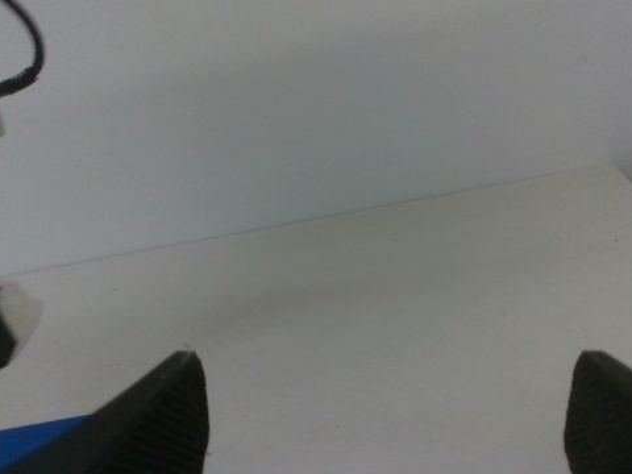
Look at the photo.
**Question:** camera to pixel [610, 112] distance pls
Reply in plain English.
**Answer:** The depth is 23 inches.

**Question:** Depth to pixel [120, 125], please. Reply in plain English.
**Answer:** Approximately 24 inches.

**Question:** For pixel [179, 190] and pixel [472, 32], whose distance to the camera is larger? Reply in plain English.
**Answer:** Pixel [179, 190] lies farther out.

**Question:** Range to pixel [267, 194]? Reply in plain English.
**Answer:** It's about 25 inches away.

